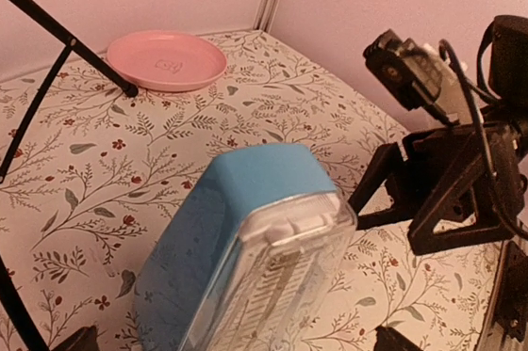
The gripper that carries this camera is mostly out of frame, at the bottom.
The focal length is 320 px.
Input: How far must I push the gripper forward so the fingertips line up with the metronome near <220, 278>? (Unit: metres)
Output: 0.015
